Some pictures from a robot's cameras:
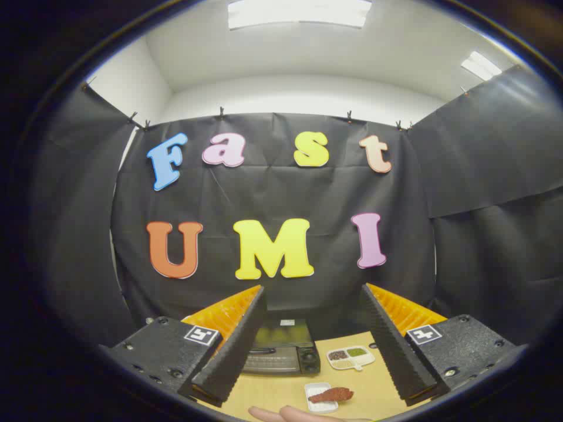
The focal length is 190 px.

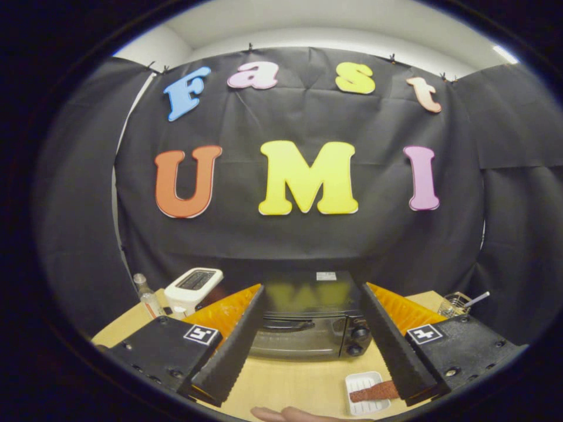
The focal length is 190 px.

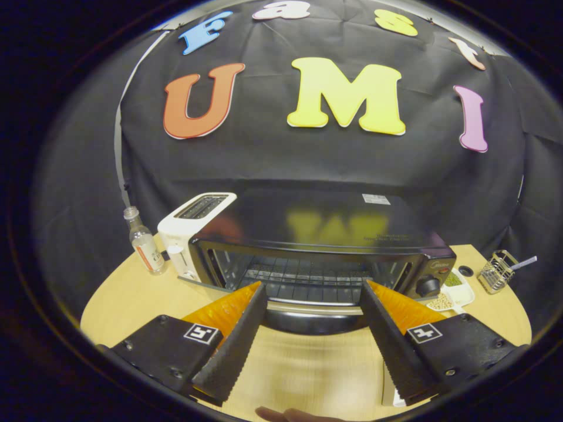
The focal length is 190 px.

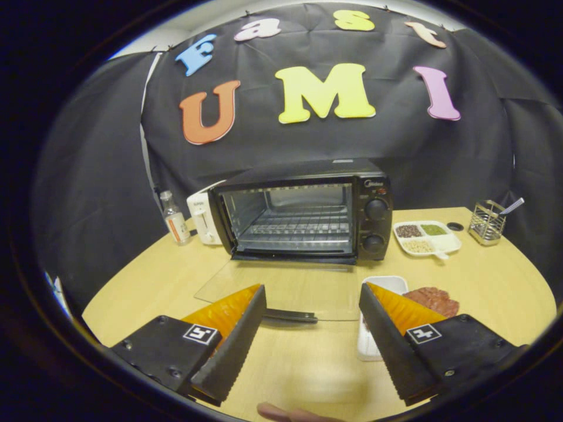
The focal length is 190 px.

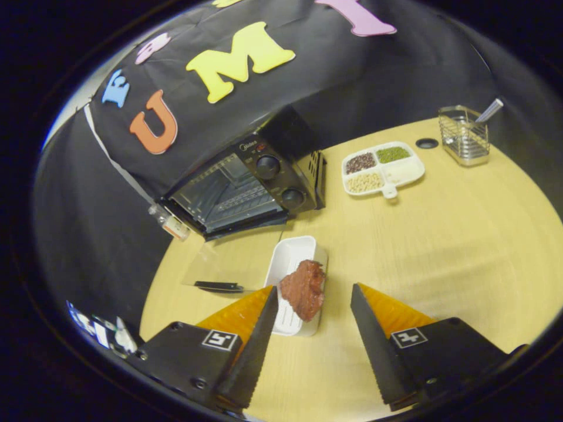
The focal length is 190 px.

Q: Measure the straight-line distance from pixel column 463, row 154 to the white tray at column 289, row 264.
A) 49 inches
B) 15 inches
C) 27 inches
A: B
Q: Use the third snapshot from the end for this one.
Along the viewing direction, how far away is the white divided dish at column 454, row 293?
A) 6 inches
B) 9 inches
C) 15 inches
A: B
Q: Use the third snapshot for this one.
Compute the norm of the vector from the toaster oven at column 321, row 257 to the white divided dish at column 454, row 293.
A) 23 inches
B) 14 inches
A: B
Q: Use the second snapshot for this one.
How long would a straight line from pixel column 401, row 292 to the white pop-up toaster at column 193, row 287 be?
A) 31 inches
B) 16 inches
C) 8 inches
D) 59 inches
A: A
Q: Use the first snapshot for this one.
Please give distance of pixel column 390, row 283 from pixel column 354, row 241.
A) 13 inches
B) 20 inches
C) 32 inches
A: A
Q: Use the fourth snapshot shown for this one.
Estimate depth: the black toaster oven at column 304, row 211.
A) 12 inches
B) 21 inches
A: B
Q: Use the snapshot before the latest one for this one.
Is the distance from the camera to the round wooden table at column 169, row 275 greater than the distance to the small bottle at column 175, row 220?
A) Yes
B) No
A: B
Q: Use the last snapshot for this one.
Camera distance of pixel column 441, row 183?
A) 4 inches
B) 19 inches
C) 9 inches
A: C
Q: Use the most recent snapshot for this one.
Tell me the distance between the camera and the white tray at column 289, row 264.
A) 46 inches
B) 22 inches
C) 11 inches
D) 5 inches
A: C
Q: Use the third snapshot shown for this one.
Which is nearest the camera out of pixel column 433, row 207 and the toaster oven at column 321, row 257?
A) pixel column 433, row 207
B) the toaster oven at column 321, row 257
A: B
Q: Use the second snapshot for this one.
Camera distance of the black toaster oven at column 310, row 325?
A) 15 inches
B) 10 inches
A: B
